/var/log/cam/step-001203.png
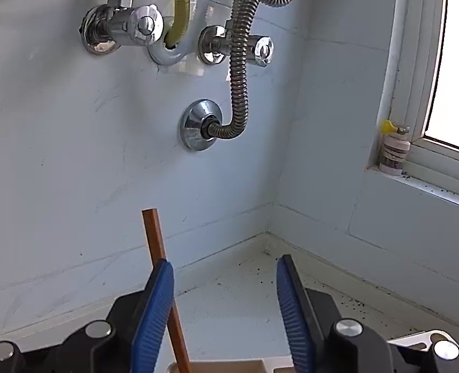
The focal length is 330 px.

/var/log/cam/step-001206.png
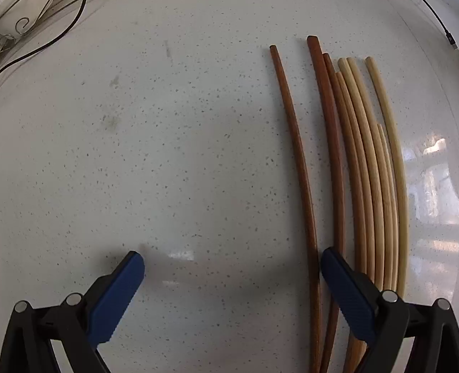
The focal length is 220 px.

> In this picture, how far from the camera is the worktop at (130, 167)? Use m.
I'd estimate 0.121 m.
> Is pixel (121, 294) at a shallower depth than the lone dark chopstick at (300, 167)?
Yes.
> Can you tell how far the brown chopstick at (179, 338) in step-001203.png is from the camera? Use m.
0.157 m.
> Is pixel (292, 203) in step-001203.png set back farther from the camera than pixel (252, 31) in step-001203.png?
Yes.
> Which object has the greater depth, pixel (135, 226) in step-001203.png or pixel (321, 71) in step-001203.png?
I think pixel (321, 71) in step-001203.png.
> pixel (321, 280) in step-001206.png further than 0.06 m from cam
Yes.
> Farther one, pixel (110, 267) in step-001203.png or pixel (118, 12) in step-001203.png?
It would be pixel (110, 267) in step-001203.png.
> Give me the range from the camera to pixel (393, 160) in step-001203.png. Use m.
Depth: 0.478 m.
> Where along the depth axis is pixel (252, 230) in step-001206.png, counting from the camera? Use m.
That's 0.117 m.
